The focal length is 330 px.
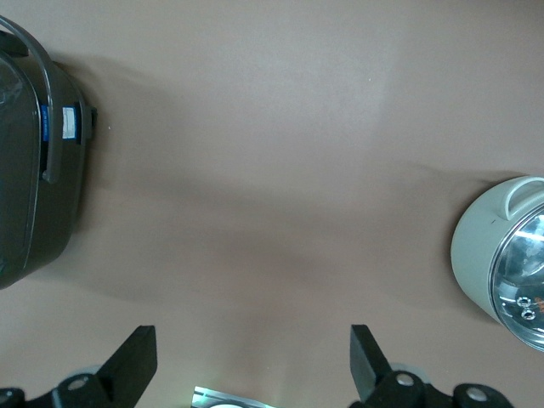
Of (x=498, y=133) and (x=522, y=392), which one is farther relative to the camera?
(x=522, y=392)

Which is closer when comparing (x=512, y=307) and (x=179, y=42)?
(x=512, y=307)

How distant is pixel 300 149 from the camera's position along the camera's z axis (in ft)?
1.821

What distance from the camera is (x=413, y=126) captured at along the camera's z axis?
540mm

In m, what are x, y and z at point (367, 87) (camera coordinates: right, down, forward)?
(0.150, -0.193, 0.529)

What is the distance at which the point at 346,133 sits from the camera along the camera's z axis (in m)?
0.546

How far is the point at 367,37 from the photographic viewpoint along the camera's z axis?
20.15 inches

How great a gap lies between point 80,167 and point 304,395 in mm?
601

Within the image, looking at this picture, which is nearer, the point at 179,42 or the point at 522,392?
the point at 179,42

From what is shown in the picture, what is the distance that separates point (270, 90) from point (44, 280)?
1.841 feet

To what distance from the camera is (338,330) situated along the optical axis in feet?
2.071

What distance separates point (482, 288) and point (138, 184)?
0.577 metres

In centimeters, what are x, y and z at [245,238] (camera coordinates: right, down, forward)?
(-5.3, 5.6, 59.6)

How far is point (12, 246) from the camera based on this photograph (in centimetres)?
44.3

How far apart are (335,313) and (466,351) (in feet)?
0.875

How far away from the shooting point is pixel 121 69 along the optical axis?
21.17 inches

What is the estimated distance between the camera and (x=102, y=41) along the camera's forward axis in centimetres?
52.9

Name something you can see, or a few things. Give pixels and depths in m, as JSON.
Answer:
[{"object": "pot", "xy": [479, 246], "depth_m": 0.484}]
